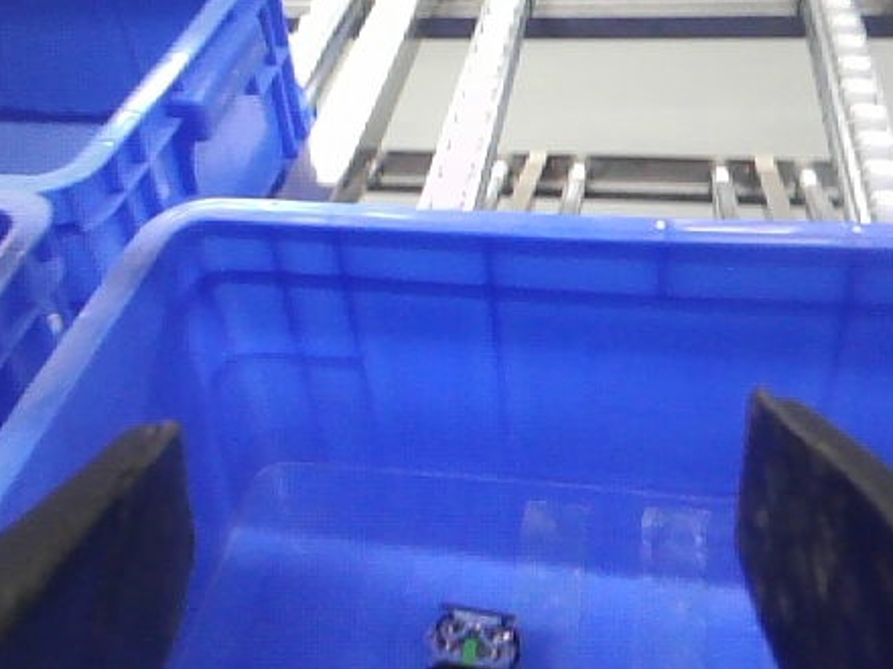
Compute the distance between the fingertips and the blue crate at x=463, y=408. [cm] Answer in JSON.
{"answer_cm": 35.4}
